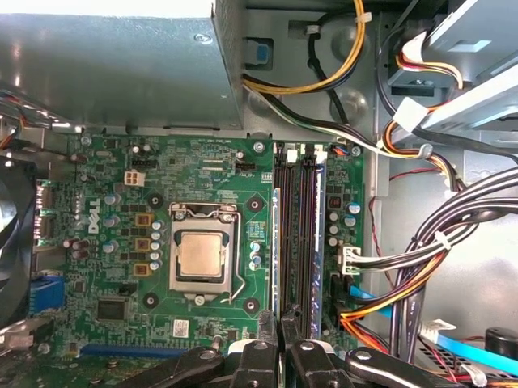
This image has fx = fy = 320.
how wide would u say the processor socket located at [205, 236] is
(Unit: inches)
1.9 inches.

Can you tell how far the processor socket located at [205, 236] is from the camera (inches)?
9.3 inches.

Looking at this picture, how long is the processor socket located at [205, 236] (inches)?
2.8 inches.

